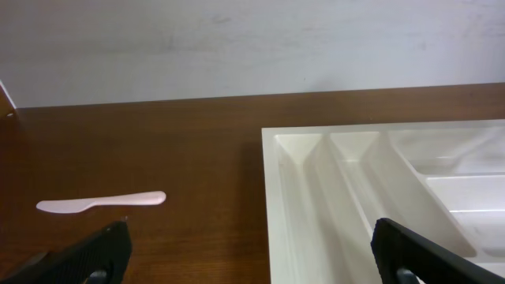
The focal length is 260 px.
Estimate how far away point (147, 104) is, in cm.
59.7
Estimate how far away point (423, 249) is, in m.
0.069
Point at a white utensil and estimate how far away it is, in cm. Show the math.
Location: (147, 198)
Edges: (38, 208), (164, 197)
Apparent span = sqrt((164 - 38)**2 + (208 - 197)**2) = 126 px
Real span ~ 17.0 cm
Depth = focal length * real span / apparent span = 260 * 17.0 / 126 = 35.1 cm
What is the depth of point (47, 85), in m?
0.582
